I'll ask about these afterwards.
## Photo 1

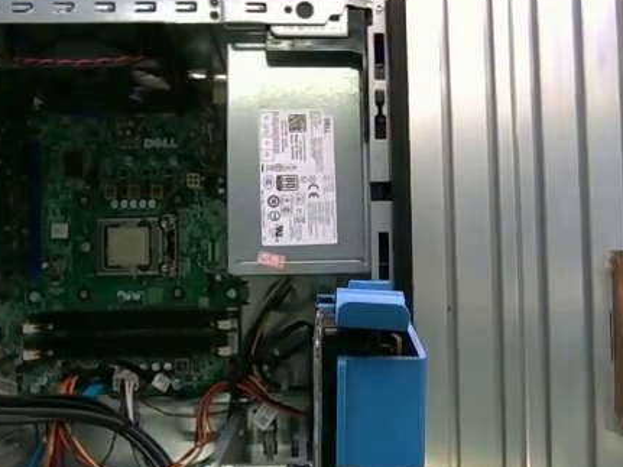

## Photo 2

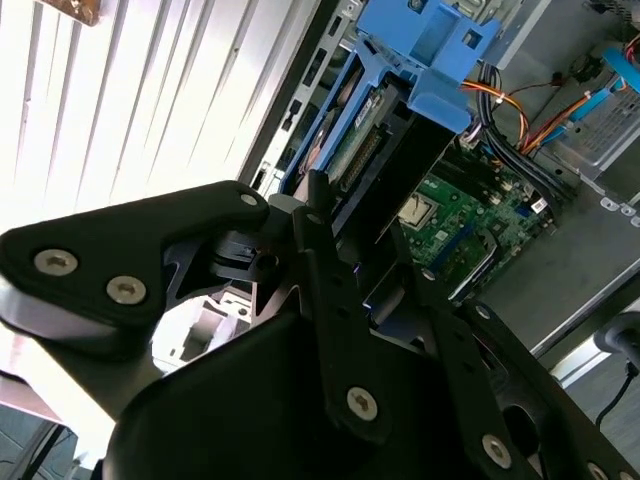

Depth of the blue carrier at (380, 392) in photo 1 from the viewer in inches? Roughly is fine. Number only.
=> 5
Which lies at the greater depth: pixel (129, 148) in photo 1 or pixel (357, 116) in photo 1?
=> pixel (129, 148) in photo 1
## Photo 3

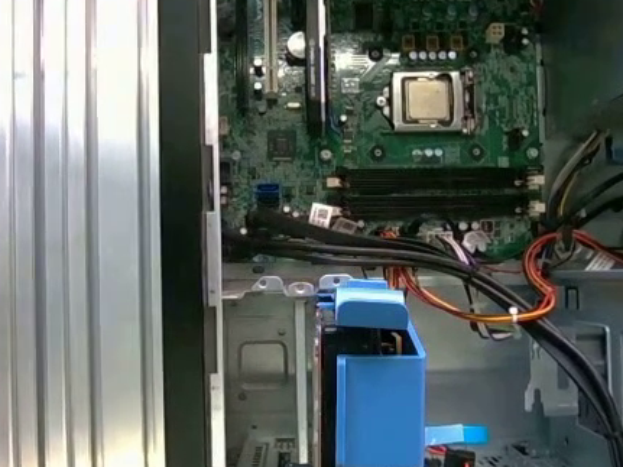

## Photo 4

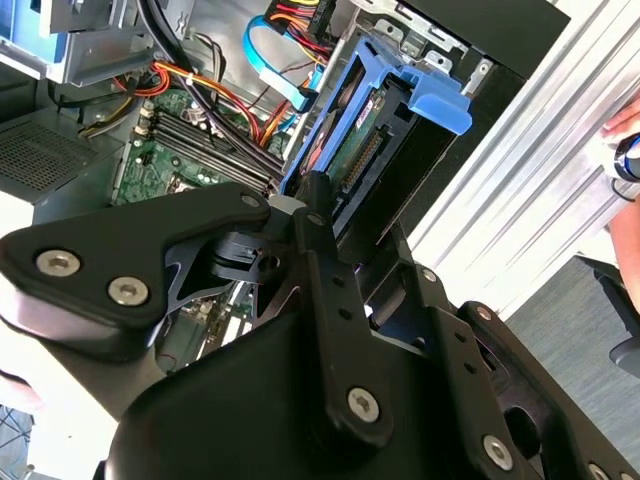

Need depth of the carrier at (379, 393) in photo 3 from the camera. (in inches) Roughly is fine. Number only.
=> 5
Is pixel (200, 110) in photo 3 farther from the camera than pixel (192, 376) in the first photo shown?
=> No.
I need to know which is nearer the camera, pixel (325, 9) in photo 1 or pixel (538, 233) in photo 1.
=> pixel (325, 9) in photo 1
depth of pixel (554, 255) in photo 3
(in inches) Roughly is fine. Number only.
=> 16
